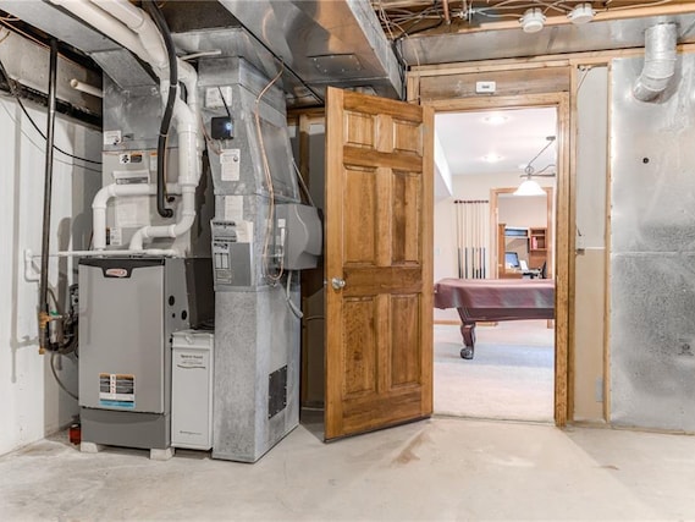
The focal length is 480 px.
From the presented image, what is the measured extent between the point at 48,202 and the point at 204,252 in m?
0.89

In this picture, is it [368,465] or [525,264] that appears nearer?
[368,465]

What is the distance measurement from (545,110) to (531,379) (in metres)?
2.56

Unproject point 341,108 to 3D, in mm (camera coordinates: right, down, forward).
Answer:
(-37, -925, 2936)

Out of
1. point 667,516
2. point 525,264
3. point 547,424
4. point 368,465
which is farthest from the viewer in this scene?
point 525,264

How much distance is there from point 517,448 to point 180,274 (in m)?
2.18

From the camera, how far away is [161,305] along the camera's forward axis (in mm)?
2630

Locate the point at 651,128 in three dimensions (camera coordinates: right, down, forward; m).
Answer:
(1.96, -0.85, 3.10)

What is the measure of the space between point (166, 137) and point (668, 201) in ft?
10.1

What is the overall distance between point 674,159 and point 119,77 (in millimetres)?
3438

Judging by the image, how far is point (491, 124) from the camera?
5.18 m

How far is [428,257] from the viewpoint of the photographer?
130 inches

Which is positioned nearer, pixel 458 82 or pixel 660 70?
pixel 660 70

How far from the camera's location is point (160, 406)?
2.64 meters

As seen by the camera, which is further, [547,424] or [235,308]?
[547,424]

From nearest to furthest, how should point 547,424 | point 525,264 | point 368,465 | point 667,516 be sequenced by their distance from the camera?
point 667,516 < point 368,465 < point 547,424 < point 525,264

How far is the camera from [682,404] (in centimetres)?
305

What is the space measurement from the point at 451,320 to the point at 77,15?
6821 mm

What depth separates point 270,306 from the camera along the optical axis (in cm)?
282

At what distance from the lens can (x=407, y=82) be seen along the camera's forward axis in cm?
341

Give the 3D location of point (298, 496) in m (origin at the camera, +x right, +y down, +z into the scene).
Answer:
(-0.23, 1.09, 2.24)

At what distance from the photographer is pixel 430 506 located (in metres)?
2.13

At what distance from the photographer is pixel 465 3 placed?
2701mm
